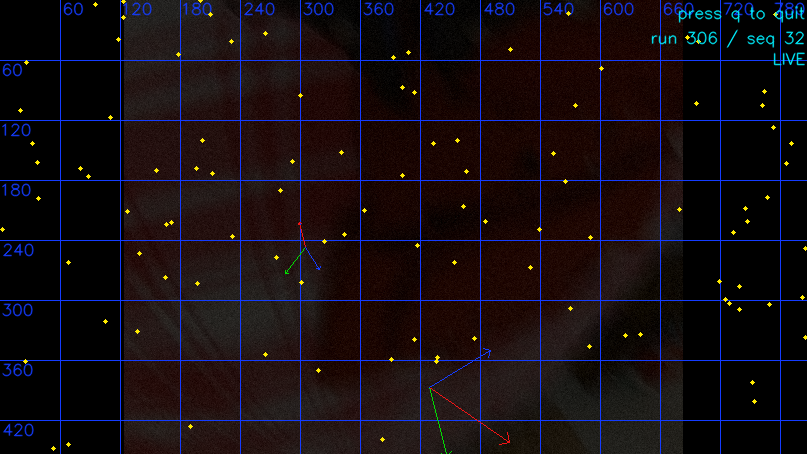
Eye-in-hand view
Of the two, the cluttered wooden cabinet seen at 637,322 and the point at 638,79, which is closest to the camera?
The point at 638,79

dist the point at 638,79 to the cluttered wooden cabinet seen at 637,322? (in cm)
199.6 centimeters

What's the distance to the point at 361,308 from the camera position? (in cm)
18.1 centimeters

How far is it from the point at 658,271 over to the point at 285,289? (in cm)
203.2 centimeters

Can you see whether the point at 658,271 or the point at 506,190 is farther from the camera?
The point at 658,271

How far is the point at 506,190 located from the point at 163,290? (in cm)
19.9 centimeters

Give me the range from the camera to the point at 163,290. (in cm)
12.8 centimeters

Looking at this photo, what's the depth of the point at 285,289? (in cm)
16.3 centimeters

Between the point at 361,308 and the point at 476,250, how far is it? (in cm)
7.3 centimeters

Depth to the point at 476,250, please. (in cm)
18.1 centimeters

